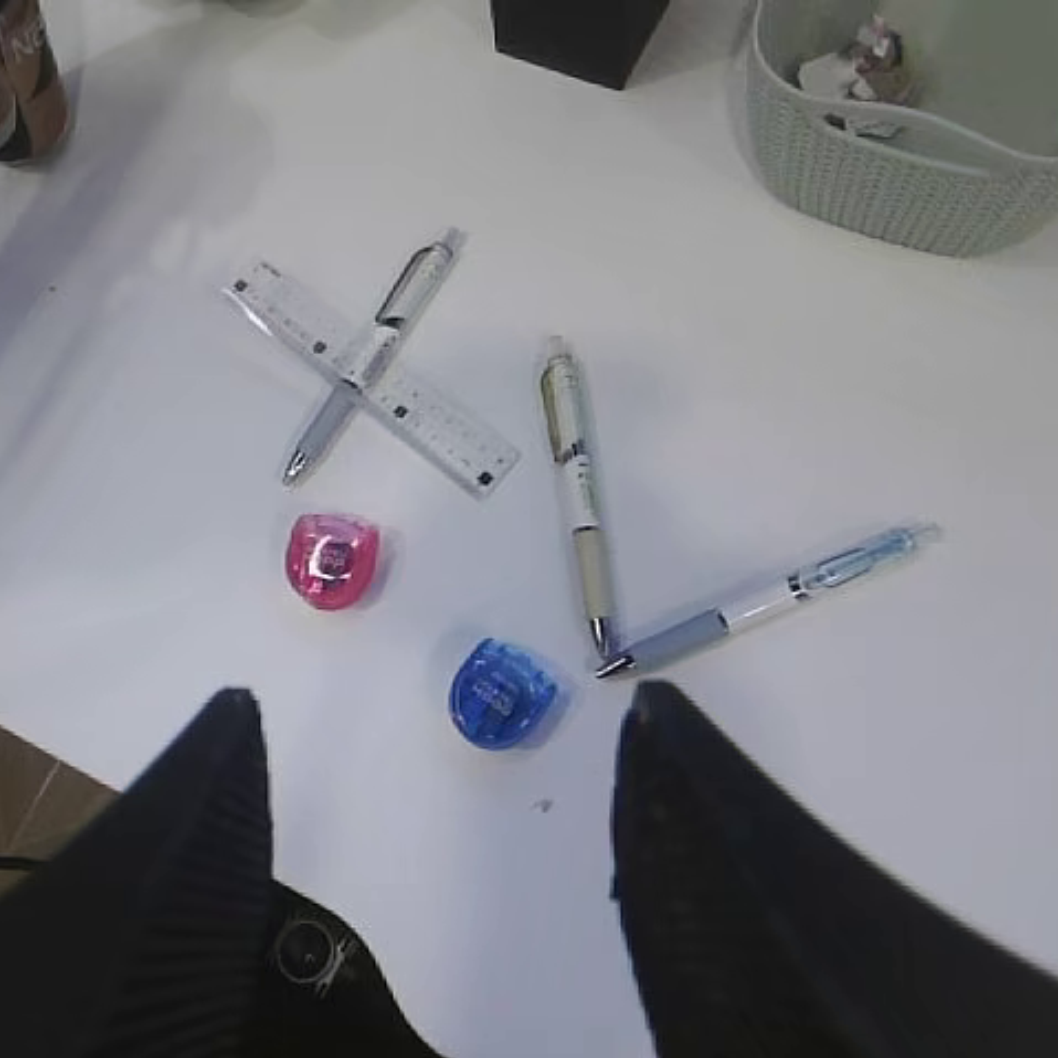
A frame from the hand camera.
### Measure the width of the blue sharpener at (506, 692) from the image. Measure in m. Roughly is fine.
About 0.04m.

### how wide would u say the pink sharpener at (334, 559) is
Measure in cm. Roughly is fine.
The pink sharpener at (334, 559): about 4cm.

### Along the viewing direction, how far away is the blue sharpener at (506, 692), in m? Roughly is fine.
I'd estimate 0.43m.

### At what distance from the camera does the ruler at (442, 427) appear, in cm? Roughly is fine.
About 49cm from the camera.

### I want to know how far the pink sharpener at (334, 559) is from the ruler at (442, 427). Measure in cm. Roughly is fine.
I'd say 8cm.

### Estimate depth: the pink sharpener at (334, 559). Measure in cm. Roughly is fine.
It's roughly 46cm from the lens.

